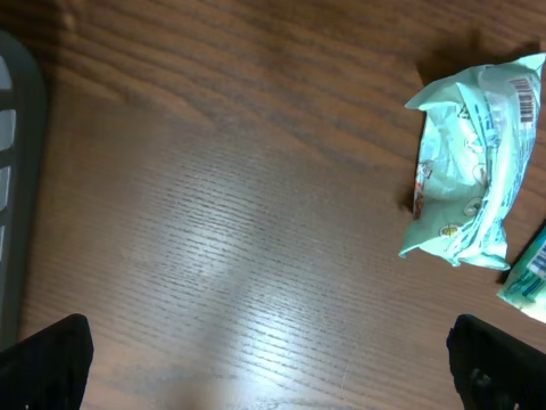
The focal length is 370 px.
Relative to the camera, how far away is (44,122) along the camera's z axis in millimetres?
235

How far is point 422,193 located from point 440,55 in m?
0.081

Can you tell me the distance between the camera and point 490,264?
23.1 cm

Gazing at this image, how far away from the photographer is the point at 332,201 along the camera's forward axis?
244 millimetres

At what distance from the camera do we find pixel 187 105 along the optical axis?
0.756ft

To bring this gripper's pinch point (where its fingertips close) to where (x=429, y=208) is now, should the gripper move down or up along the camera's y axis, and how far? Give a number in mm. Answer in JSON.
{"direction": "up", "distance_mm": 32}

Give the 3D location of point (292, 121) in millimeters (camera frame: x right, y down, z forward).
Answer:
(12, -52, 230)

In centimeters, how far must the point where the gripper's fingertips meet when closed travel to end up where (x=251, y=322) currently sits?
18.7

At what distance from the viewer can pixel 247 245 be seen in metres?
0.256

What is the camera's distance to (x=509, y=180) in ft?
0.633

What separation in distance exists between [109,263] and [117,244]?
1.7cm

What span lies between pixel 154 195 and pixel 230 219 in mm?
54

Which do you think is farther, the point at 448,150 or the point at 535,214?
the point at 535,214

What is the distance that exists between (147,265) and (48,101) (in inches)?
4.98

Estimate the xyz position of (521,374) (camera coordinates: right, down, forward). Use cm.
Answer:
(4.5, 3.1, 6.7)

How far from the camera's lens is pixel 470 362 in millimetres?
83

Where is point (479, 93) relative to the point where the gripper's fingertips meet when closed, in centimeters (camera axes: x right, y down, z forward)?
(10.5, -8.9, 8.9)

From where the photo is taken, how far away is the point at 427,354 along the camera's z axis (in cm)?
27.4

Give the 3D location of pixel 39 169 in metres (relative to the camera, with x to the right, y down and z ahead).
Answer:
(-0.158, -0.024, 0.245)

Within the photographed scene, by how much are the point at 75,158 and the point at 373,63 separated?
20.0cm

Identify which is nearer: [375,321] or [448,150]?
[448,150]

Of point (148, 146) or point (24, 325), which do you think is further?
point (24, 325)

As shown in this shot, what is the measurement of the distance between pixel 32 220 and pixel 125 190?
0.246 ft

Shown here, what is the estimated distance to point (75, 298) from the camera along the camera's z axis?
277mm

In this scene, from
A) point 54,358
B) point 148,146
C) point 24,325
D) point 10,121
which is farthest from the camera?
point 24,325

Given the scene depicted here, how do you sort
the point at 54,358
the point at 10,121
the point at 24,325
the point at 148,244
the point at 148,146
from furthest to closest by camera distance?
the point at 24,325 > the point at 148,244 > the point at 148,146 > the point at 10,121 > the point at 54,358

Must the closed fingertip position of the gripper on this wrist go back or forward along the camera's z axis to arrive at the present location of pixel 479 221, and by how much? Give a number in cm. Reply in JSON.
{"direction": "forward", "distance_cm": 10.3}
